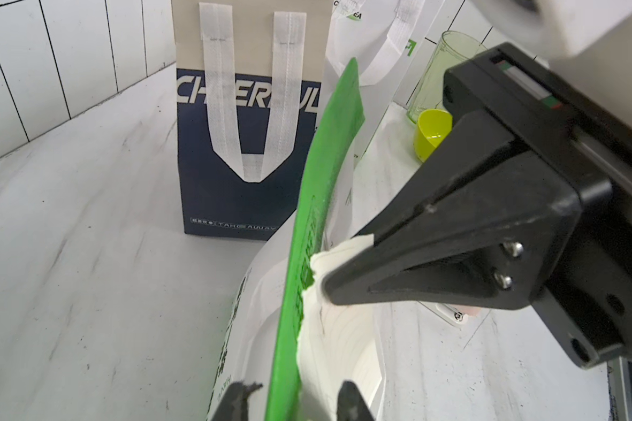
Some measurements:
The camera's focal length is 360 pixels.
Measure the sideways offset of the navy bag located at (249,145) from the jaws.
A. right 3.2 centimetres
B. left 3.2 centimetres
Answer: B.
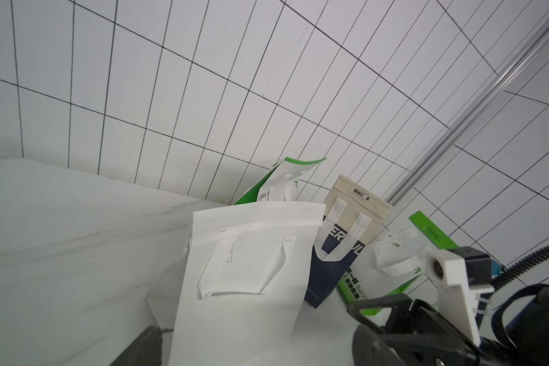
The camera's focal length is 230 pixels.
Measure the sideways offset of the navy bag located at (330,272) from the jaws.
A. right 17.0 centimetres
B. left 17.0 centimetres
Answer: A.
